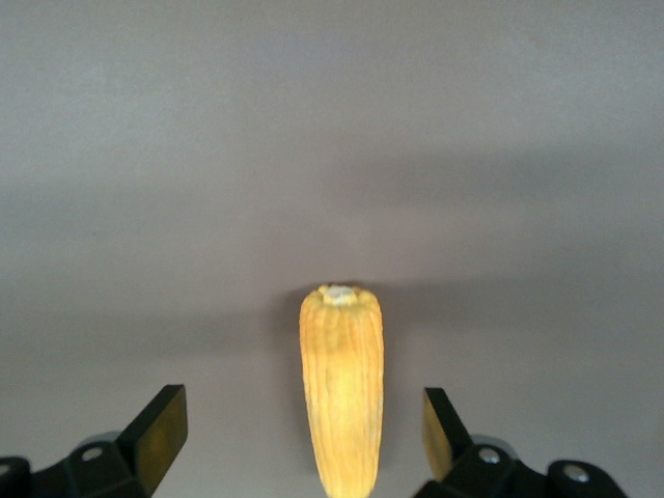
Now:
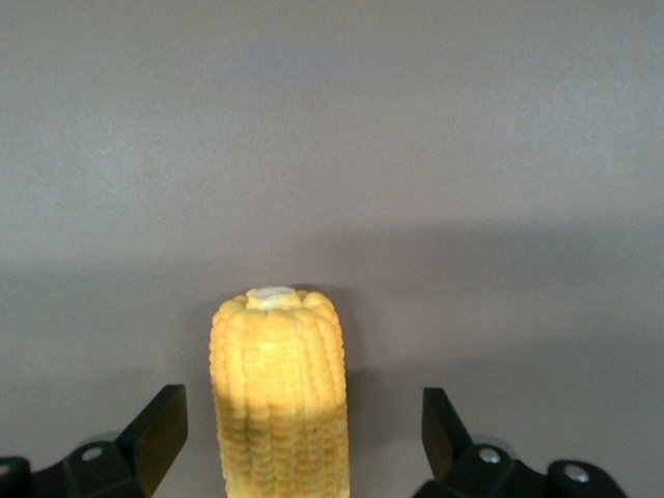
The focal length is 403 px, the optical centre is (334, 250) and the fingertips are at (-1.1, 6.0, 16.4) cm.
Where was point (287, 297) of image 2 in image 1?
[349, 295]
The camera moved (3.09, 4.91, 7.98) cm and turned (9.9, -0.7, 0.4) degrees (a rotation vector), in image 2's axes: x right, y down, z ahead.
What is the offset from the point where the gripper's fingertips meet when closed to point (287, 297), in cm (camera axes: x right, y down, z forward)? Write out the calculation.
In image 1: (349, 295)
Lens distortion: small
Without the rotation = (349, 295) rotated by (-9.9, 0.7, -0.4) degrees = (355, 368)
Disparity in y = 368 − 297 = 71 px
Pixels from centre = 368 − 250 = 118 px
Depth = (focal length × move down − pixels from centre × move ahead) ÷ disparity = (403 × 4.91 − 118 × 7.98) ÷ 71 = (1978.73 − 941.64) ÷ 71 = 1037.09 ÷ 71 = 14.6 cm
Right of the camera = (x − centre x) × depth ÷ focal length = (287 − 334) × 14.6 ÷ 403 = -1.7 cm
Down from the camera = (y − centre y) × depth ÷ focal length = (297 − 250) × 14.6 ÷ 403 = 1.7 cm
Offset = (right, down, depth) − fingertips = (-1.7, 1.7, 14.6) − (-1.1, 6.0, 16.4) = (-0.6, -4.3, -1.8) cm
Is that point where the fingertips would close? no
